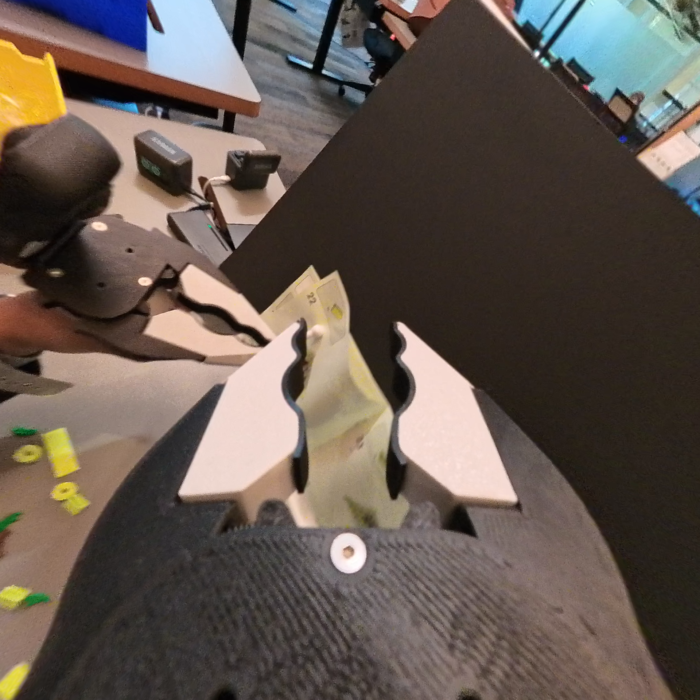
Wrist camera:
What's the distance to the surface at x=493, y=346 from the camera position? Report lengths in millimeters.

Approximately 174 mm

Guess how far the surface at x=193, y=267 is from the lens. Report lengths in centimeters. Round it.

Approximately 22 cm

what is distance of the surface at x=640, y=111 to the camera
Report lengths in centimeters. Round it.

Approximately 366 cm

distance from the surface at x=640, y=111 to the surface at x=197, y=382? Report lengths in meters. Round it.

Approximately 5.88 m

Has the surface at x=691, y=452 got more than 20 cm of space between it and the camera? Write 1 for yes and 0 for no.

0

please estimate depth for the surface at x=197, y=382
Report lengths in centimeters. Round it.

Approximately 39 cm

